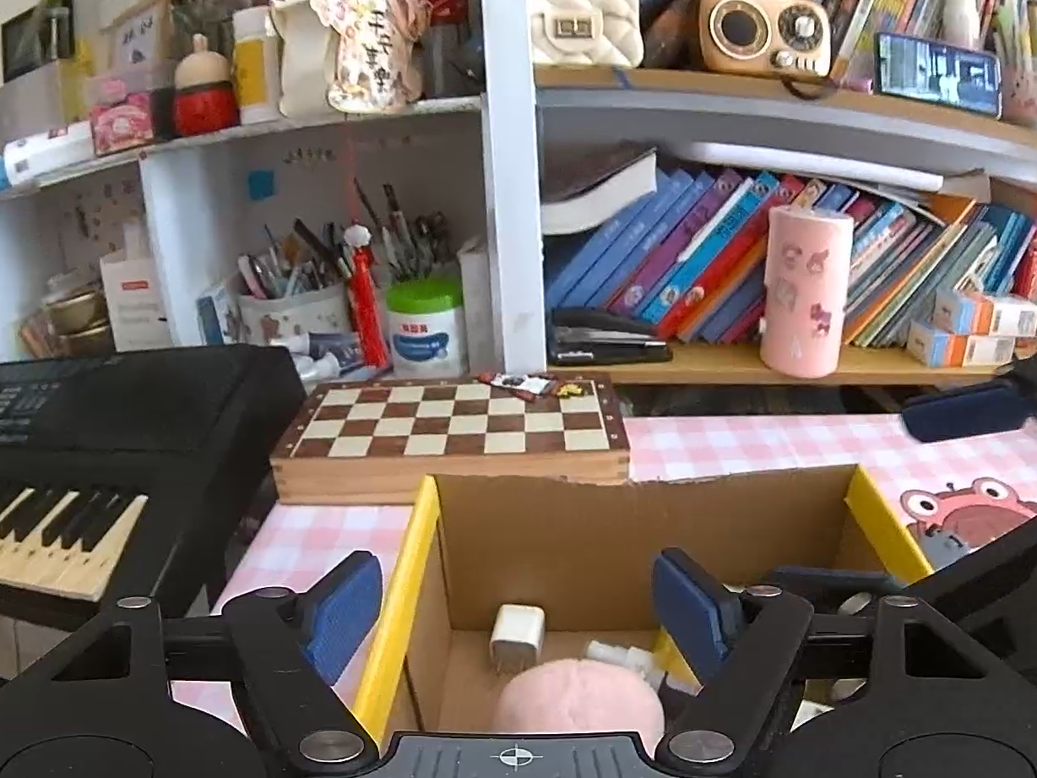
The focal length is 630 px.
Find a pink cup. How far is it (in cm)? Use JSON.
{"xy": [805, 291], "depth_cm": 55.4}
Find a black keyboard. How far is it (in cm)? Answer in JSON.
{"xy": [11, 434], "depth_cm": 51.5}
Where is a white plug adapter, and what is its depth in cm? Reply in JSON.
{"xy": [515, 635], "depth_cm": 33.2}
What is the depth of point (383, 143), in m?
0.774
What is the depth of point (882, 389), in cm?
66.9
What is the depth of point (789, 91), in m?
0.477
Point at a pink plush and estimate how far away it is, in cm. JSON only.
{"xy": [578, 696], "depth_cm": 23.4}
